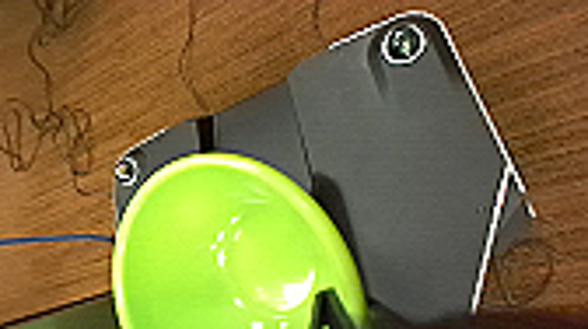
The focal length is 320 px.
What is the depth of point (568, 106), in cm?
52.8
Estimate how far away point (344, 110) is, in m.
0.454
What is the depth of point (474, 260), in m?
0.344
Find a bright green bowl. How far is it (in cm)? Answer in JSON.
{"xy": [229, 246], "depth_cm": 16.1}
